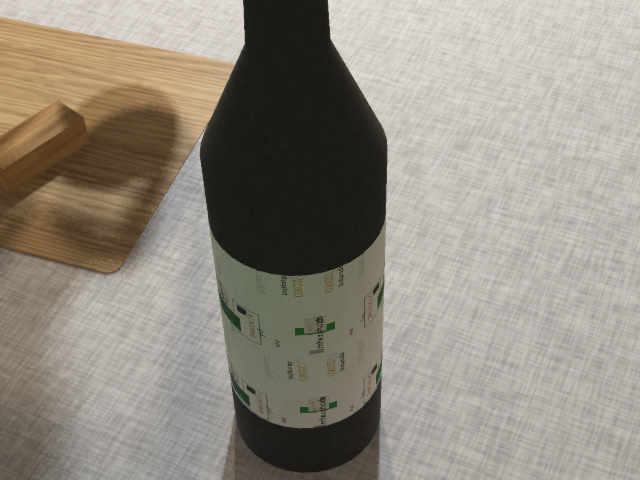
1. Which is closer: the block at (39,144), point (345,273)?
point (345,273)
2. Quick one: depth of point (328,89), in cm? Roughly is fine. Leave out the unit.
42
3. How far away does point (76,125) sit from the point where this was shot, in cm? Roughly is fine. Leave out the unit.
72
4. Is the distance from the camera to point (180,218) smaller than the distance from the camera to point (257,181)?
No.
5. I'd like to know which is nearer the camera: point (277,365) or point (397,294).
point (277,365)
